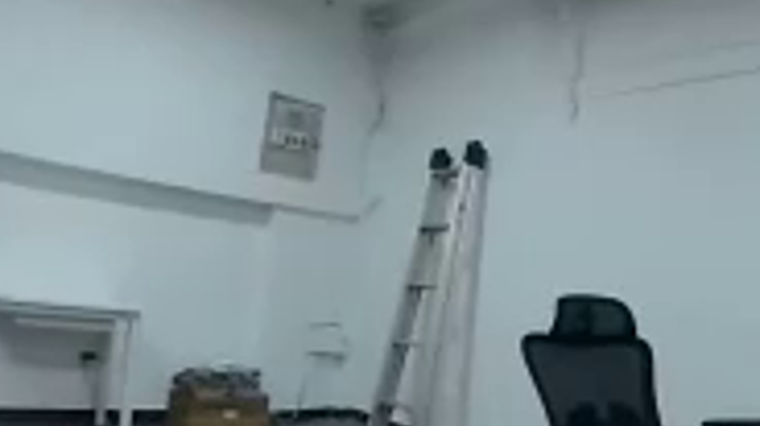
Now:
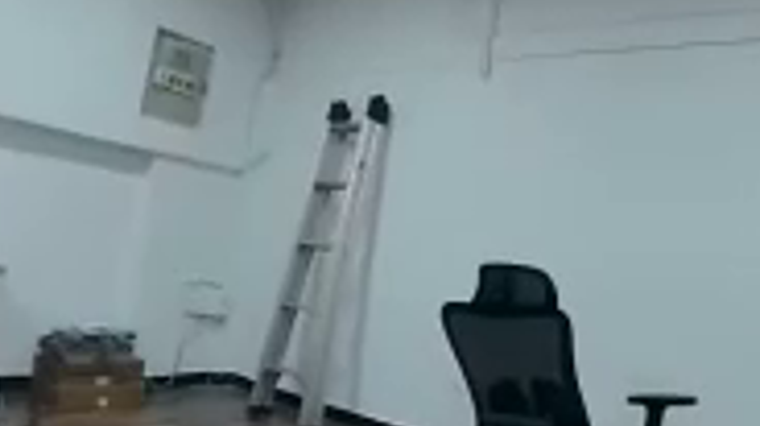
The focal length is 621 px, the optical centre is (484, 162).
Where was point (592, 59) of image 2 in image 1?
[673, 92]
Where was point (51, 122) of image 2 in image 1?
[179, 182]
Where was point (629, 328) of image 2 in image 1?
[721, 356]
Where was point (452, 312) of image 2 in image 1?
[532, 342]
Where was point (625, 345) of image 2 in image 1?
[717, 375]
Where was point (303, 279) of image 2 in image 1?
[413, 317]
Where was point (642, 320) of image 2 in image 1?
[732, 347]
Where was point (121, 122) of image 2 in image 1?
[241, 178]
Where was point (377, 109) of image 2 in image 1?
[475, 154]
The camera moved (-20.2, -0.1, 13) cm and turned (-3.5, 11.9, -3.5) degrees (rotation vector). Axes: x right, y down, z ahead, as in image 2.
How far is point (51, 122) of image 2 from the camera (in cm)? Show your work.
In image 1: (179, 182)
Lens distortion: too large to triangulate
Depth ≈ 288.7 cm
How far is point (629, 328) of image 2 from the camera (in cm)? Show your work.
In image 1: (721, 356)
Lens distortion: too large to triangulate
Depth ≈ 266.1 cm
